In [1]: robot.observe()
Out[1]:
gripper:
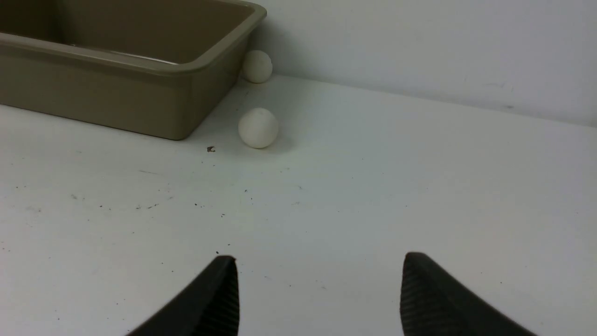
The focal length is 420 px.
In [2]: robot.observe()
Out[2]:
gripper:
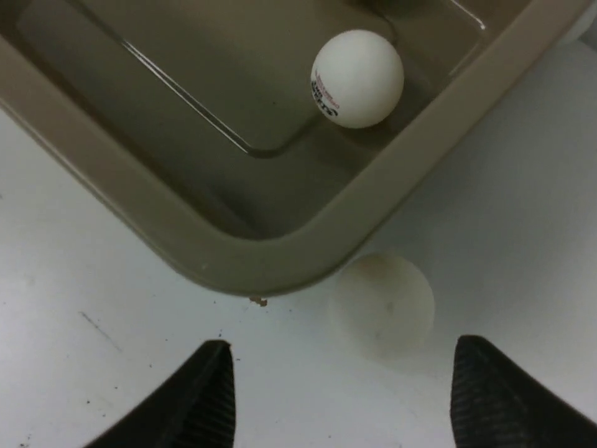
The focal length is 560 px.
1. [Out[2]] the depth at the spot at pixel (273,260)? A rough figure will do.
Looks like 144 mm.
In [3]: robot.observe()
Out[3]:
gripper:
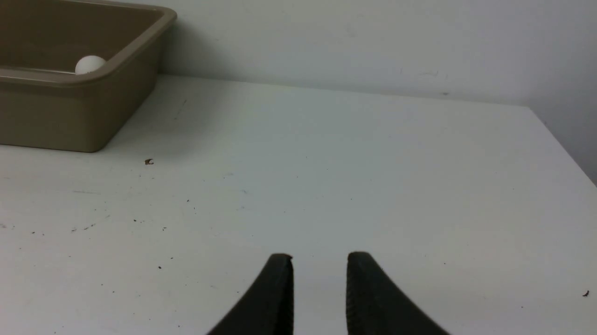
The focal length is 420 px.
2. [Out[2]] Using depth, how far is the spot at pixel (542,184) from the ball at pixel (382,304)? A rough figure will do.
It's about 113 mm.
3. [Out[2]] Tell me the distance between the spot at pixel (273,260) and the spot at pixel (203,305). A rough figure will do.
97 mm
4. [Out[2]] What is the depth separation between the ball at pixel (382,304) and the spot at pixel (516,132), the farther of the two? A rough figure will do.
The spot at pixel (516,132) is farther by 69 mm.
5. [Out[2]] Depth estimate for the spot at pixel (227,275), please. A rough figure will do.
It's about 142 mm away.
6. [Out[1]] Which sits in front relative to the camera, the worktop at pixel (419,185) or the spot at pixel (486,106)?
The worktop at pixel (419,185) is closer to the camera.
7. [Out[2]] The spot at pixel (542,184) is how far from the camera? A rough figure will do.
It's about 259 mm away.
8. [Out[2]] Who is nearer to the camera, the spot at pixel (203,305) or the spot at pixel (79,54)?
Closer: the spot at pixel (203,305)
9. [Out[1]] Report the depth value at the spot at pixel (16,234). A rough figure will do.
308 mm from the camera.
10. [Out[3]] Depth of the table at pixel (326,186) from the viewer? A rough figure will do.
I'd say 401 mm.
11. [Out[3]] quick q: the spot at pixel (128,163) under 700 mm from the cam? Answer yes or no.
yes
